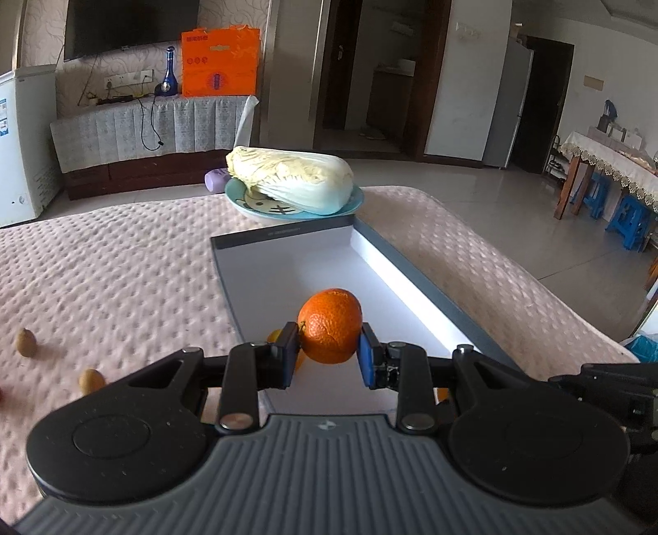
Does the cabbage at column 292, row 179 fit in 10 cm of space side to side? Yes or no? yes
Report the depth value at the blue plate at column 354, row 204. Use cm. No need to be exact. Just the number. 43
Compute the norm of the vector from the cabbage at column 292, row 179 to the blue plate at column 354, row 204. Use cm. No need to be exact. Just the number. 9
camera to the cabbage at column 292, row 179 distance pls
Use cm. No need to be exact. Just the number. 40
